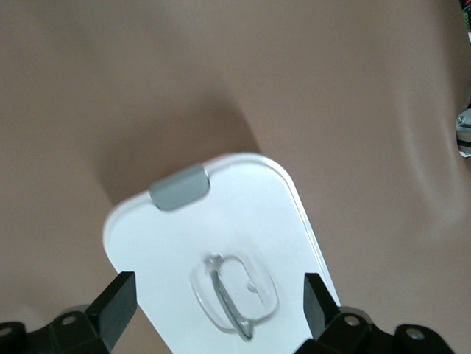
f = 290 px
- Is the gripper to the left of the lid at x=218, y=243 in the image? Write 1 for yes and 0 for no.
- 0
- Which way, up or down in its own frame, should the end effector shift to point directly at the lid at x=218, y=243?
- Down
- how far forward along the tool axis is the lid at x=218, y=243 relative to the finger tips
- Around 17.1 centimetres
